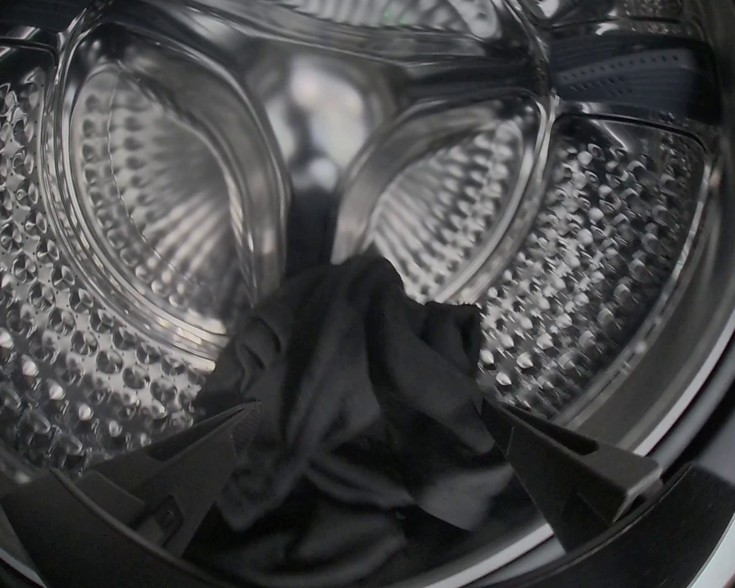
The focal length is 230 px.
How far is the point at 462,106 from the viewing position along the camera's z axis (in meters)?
0.151

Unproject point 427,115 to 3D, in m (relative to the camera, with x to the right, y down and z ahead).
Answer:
(0.047, -0.138, 0.149)

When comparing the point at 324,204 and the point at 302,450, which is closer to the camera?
the point at 302,450

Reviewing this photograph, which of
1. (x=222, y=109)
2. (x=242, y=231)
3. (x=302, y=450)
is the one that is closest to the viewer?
(x=302, y=450)

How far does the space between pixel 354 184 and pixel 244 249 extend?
100mm

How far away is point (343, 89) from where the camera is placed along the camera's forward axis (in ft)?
0.402

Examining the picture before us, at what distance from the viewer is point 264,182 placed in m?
0.145

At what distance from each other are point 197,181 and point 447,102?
20.3cm

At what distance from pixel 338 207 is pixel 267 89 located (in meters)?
0.097

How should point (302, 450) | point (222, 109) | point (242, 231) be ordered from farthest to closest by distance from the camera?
point (242, 231)
point (222, 109)
point (302, 450)

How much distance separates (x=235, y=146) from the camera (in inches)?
5.04

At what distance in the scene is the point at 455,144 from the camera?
17.8 centimetres

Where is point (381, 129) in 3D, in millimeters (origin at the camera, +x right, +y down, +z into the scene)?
(10, -118, 145)

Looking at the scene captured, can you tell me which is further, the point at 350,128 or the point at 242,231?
the point at 242,231

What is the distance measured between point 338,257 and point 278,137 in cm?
10.0

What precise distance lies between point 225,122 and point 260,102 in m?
0.028

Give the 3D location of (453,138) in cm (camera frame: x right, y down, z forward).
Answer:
(7.6, -13.6, 17.2)

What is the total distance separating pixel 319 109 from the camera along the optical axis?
127 millimetres

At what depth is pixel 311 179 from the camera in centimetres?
15.2

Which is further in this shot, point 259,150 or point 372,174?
point 372,174

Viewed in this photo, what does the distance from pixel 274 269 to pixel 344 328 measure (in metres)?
0.097

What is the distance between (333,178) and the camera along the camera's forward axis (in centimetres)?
15.6

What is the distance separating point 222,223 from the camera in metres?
0.157
